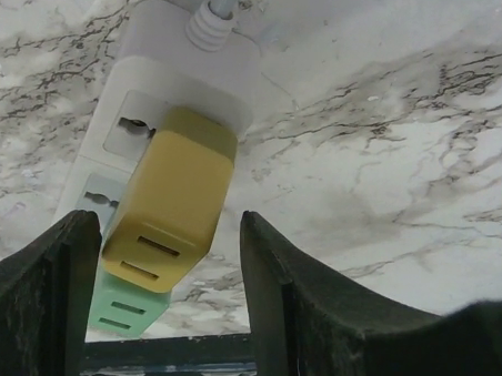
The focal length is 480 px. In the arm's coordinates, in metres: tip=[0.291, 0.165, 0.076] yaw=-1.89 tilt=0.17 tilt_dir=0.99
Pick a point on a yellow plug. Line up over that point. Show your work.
Yellow plug: pixel (162, 230)
Going straight down, the gripper lands at: (167, 222)
Error right in the image ≈ 0.001 m
Error up in the image ≈ 0.013 m
Image right, in the arm's axes = (cos(yaw), sin(yaw)) = (cos(-1.89), sin(-1.89)) = (-0.314, -0.949)
Image up, in the arm's axes = (-sin(yaw), cos(yaw)) = (0.949, -0.314)
Move = error right · image right + error up · image up = 0.001 · (-0.314, -0.949) + 0.013 · (0.949, -0.314) = (0.012, -0.005) m
Goal = tip + move = (0.291, 0.165) + (0.012, -0.005) = (0.303, 0.160) m
Distance to move = √(0.012² + (-0.005)²) = 0.013 m
Already lined up (within 0.02 m)? 0.013 < 0.02, so yes
